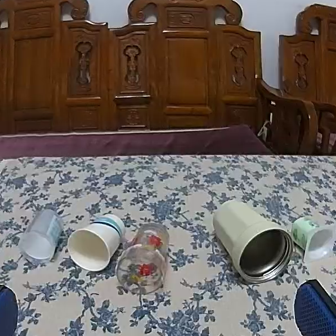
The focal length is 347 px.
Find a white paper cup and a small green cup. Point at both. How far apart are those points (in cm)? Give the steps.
White paper cup: pixel (94, 242), depth ≈ 49.8 cm
Small green cup: pixel (313, 236), depth ≈ 51.2 cm
Difference in the image plane ≈ 34.1 cm
Depth difference = 51.2 - 49.8 = 1.4 cm
Distance = sqrt(difference in the image plane^2 + depth difference^2) = sqrt(34.1^2 + 1.4^2) = 34.1 cm
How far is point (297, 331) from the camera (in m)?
0.40
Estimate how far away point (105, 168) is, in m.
0.86
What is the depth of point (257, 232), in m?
0.46
